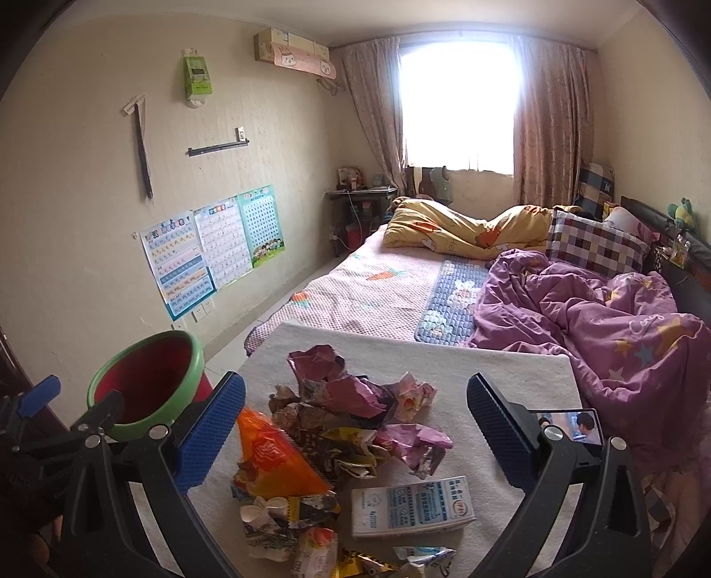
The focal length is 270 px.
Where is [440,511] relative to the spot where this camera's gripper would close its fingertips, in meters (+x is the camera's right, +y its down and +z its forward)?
(0.074, 0.152, 0.050)

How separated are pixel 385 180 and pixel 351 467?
2.946 meters

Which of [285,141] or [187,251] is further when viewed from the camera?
[285,141]

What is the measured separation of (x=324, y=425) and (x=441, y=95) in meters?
2.913

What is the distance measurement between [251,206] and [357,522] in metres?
2.039

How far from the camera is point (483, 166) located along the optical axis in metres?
2.269

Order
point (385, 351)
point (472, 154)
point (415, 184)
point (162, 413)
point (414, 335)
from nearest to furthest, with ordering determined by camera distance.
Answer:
point (162, 413) < point (385, 351) < point (414, 335) < point (472, 154) < point (415, 184)

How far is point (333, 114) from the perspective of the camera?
252.3cm

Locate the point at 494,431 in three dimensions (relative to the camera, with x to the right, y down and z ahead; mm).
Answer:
(50, 47, 80)

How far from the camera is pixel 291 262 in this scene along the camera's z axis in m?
2.388

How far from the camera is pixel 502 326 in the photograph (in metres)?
0.856

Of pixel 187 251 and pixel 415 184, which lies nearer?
pixel 187 251

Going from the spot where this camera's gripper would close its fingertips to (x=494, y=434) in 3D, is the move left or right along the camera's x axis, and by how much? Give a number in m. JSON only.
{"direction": "right", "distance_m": 0.048}

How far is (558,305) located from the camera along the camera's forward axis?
0.813 m

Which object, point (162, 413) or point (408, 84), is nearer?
point (162, 413)

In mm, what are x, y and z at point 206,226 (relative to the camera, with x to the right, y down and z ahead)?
(-955, -463, 1530)

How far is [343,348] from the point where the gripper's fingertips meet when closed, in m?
0.320

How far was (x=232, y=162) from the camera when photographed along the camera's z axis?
1.590 meters

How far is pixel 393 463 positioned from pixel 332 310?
91.9 cm

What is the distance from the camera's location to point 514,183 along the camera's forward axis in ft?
7.059

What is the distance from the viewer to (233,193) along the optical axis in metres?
1.671

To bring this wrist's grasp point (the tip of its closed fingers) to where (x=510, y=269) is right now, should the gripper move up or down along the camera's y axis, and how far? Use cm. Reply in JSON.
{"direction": "up", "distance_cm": 17.1}

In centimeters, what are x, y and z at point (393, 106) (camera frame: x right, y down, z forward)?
(38.2, -191.9, 221.9)

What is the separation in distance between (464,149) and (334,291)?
2097 mm

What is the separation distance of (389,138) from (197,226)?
79.50 inches

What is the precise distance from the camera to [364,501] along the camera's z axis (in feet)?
0.654

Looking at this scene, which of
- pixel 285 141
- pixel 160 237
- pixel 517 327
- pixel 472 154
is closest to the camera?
pixel 517 327
